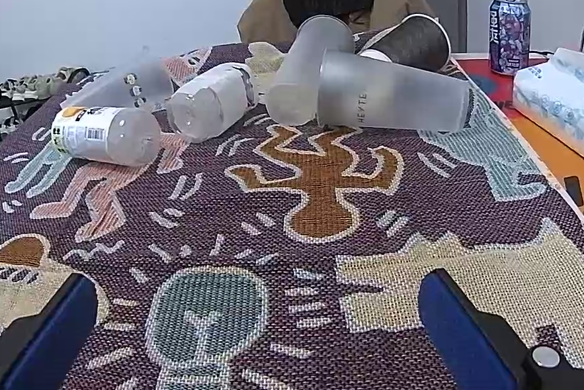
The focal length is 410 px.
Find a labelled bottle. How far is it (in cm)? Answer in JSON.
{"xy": [107, 134], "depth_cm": 39.8}
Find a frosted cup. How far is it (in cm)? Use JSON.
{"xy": [290, 98], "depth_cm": 44.8}
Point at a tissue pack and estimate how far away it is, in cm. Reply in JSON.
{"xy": [570, 95], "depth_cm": 32.4}
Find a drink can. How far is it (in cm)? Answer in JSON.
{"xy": [511, 14], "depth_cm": 46.0}
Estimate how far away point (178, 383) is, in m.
0.203
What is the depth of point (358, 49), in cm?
58.9
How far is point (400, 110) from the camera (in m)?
0.393
